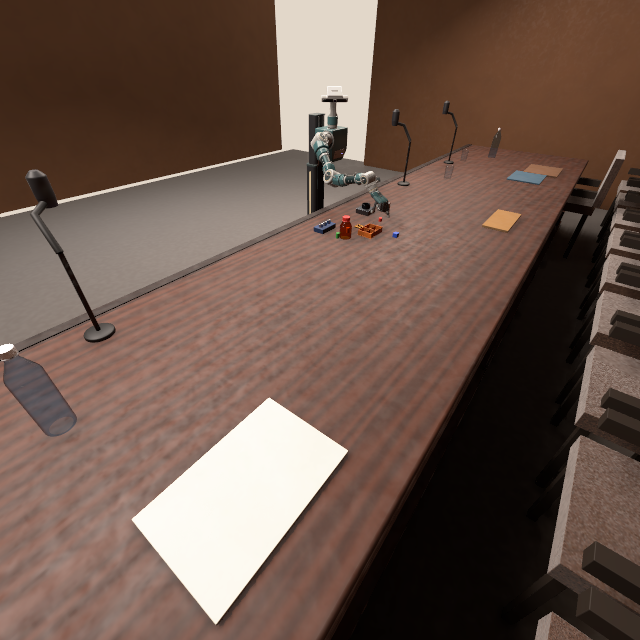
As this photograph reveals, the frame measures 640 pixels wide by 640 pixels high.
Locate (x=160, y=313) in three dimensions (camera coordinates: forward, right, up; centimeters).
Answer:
(131.8, -62.6, 2.6)

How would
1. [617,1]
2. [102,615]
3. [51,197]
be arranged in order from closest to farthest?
[102,615] → [51,197] → [617,1]

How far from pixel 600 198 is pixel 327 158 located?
8.486 feet

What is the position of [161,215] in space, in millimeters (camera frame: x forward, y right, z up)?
(4216, -1989, 1312)

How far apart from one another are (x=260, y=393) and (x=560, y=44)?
5.691m

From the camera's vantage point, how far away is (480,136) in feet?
16.640

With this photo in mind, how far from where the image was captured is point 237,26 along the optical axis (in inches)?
222.97

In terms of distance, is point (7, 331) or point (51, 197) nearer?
point (51, 197)

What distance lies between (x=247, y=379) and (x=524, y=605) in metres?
1.136

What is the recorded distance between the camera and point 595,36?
391.8 cm

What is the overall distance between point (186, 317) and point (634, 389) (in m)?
1.797

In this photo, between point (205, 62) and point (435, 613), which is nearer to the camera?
point (435, 613)

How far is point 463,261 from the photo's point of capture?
170.1 centimetres

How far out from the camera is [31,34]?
3829mm

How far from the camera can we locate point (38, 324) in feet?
8.069

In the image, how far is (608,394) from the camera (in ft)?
3.805

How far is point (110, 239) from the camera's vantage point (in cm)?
363.5

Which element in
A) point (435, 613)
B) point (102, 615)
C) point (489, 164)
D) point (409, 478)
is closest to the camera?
point (102, 615)

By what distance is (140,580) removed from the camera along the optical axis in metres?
0.642

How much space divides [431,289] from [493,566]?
112.5cm

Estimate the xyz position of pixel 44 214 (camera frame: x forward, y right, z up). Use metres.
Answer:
(4.189, -3.436, 1.316)

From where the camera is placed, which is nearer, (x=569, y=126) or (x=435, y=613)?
(x=435, y=613)

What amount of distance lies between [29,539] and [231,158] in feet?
22.823
